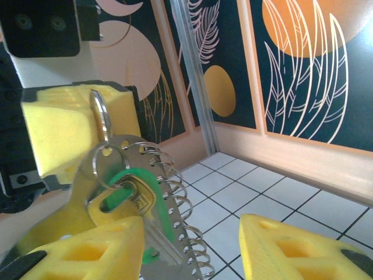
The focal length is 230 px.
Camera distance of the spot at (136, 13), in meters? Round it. 0.71m
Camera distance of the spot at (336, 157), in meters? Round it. 0.52m
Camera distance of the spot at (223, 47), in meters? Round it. 0.69m
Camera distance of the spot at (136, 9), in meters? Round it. 0.71m
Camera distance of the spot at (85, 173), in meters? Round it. 0.08m
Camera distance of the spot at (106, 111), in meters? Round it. 0.09m
